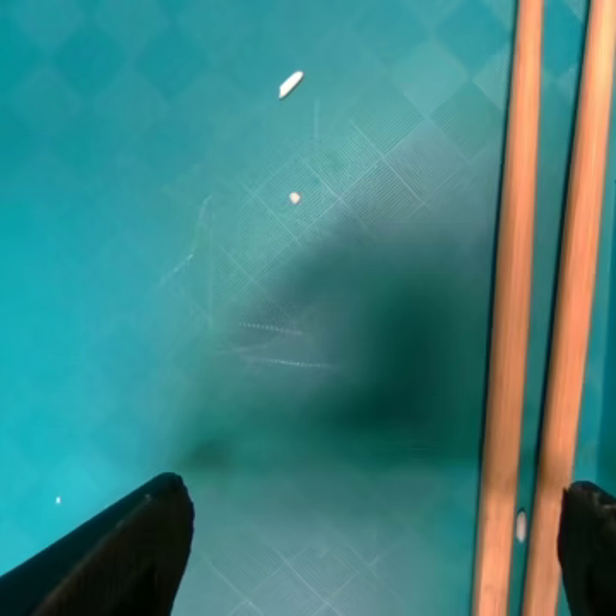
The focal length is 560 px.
Question: With x growing to the right, is centre_x minus the wooden stick at (599, 67)'s x less than zero?
Answer: yes

Question: Is more or less of the wooden stick at (599, 67) found on the photo's left half than on its right half?
Answer: less

Question: Which way should the camera turn, left or right, for the teal tray at (115, 322) to leave the frame before whatever is at the centre of the current view does?
Answer: right

Question: Would the teal tray at (115, 322) mostly fit inside a crop of the image's right half?
Answer: no

